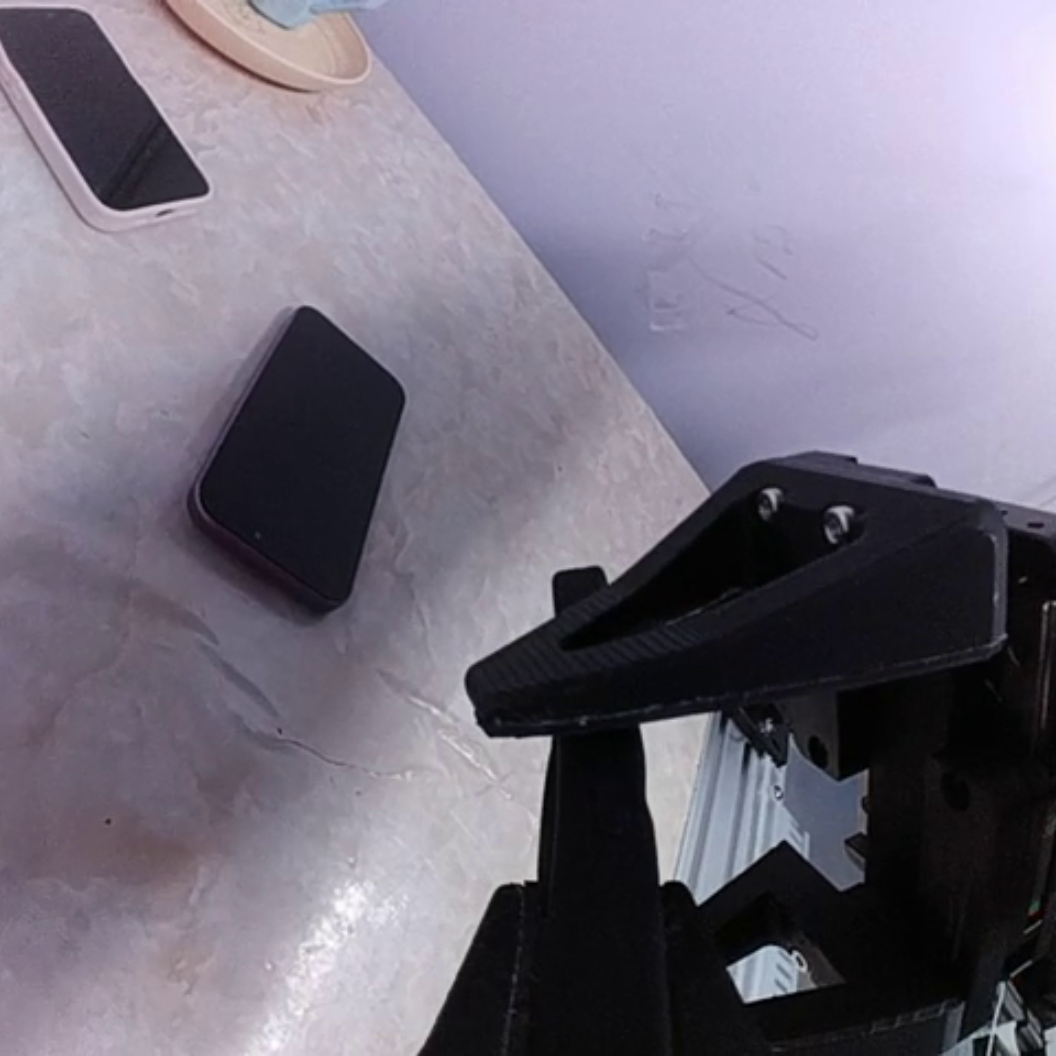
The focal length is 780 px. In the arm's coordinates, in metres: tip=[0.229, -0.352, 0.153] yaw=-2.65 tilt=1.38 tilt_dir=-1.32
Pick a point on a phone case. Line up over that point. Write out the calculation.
Phone case: at (89, 207)
Where the gripper would land: (163, 989)
Error right in the picture ≈ -0.145 m
Error up in the picture ≈ 0.239 m
Picture right, in the arm's axes = (cos(yaw), sin(yaw)) = (cos(-2.65), sin(-2.65)) = (-0.882, -0.472)
Picture up, in the arm's axes = (-sin(yaw), cos(yaw)) = (0.472, -0.882)
Move = error right × picture right + error up × picture up = -0.145 × (-0.882, -0.472) + 0.239 × (0.472, -0.882) = (0.241, -0.142) m
Goal = tip + move = (0.229, -0.352) + (0.241, -0.142) = (0.470, -0.494) m
Distance to move = √(0.241² + (-0.142)²) = 0.280 m
Lined up before moving (within 0.02 m)? 0.280 ≥ 0.02, so no
